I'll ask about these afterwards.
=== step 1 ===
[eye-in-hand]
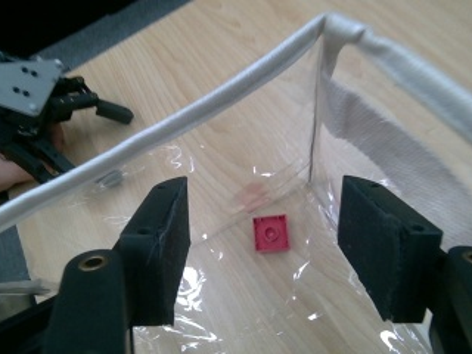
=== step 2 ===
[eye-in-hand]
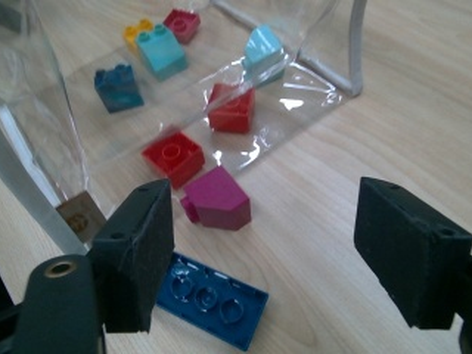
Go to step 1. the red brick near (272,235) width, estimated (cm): 3.2
